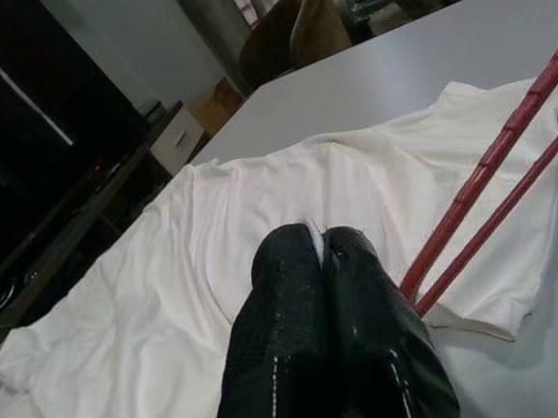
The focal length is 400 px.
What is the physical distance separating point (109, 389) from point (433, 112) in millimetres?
372

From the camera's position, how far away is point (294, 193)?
16.75 inches

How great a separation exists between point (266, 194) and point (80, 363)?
25.8 cm

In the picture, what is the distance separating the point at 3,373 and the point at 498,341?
0.571 m

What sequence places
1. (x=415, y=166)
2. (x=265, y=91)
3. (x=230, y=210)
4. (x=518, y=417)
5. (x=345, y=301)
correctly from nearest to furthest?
(x=345, y=301) < (x=518, y=417) < (x=415, y=166) < (x=230, y=210) < (x=265, y=91)

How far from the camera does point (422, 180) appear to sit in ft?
1.016

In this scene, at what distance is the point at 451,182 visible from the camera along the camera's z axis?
28.7 cm

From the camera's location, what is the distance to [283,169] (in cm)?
48.8

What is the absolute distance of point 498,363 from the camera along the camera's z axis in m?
0.183

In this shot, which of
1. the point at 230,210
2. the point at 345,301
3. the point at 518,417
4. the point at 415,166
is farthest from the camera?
the point at 230,210

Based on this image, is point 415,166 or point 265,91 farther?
point 265,91

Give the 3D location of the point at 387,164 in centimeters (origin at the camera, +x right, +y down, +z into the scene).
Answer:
(9.8, -4.0, 35.7)

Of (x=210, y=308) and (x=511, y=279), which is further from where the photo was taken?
(x=210, y=308)

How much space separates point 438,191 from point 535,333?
0.130 metres

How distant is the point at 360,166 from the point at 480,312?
0.205 meters

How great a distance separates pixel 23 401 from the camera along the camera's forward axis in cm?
38.4

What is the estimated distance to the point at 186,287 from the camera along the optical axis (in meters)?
0.407

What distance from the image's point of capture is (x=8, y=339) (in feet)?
1.811

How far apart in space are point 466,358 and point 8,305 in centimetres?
137.3

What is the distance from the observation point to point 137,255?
55.8 cm

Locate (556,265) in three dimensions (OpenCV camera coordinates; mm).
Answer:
(140, 29, 196)

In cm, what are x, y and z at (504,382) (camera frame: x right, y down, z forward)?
(10.4, 8.0, 17.8)
